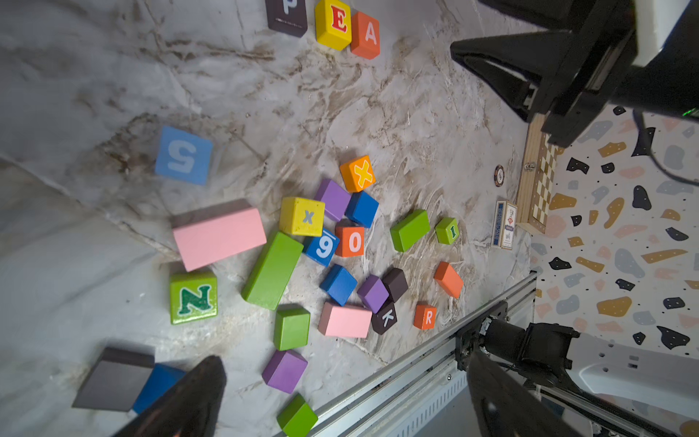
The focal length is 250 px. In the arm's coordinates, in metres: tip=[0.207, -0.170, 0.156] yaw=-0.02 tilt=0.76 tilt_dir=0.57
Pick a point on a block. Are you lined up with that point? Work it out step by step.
Block: pixel (263, 290)
Spot straight below the gripper: (239, 277)
Error right in the image ≈ 0.014 m
Error up in the image ≈ -0.010 m
Image right, in the arm's axes = (cos(yaw), sin(yaw)) = (cos(-0.02), sin(-0.02)) = (1.000, -0.020)
Image up, in the arm's axes = (-sin(yaw), cos(yaw)) = (0.020, 1.000)
Move = error right · image right + error up · image up = 0.014 · (1.000, -0.020) + (-0.010) · (0.020, 1.000) = (0.014, -0.010) m
Goal = tip + move = (0.207, -0.170) + (0.014, -0.010) = (0.221, -0.180) m
Length of the move = √(0.014² + (-0.010)²) = 0.017 m
Lined up (within 0.02 m)? 0.017 < 0.02, so yes
